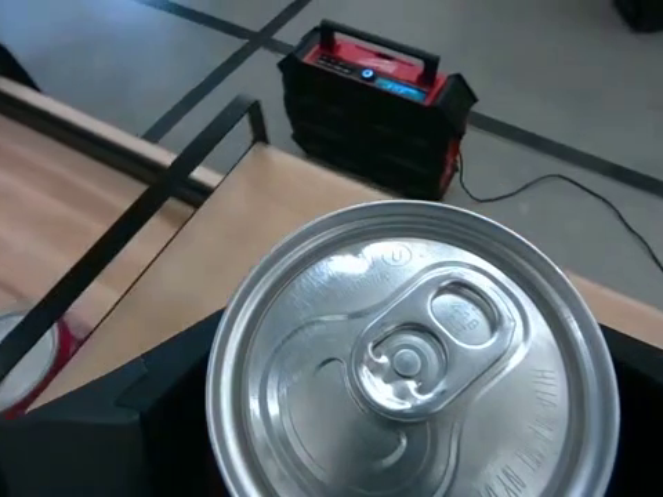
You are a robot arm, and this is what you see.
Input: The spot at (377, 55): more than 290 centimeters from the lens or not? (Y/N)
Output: N
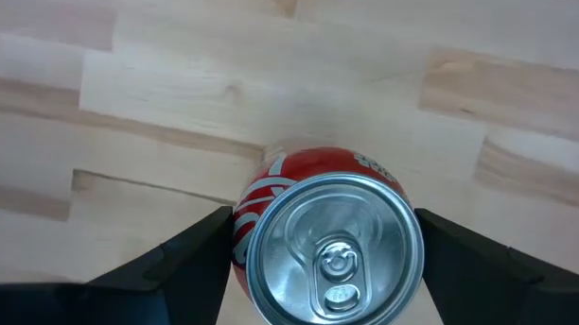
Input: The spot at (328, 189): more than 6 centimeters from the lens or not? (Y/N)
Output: Y
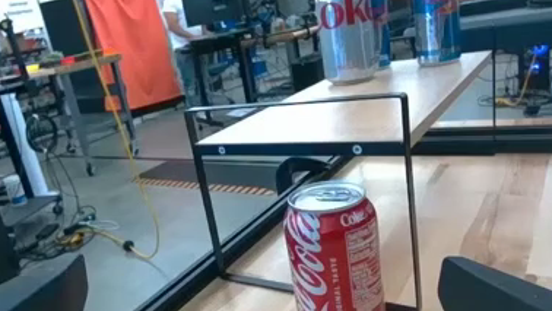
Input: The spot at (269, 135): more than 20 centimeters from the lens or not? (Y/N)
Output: Y
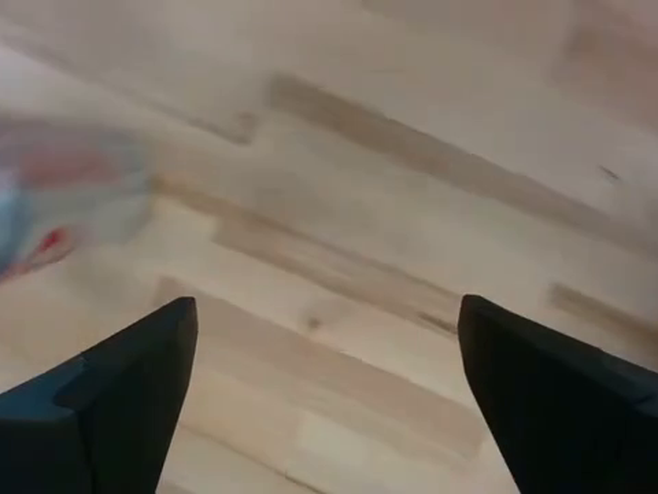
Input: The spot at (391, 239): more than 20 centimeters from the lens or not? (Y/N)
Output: Y
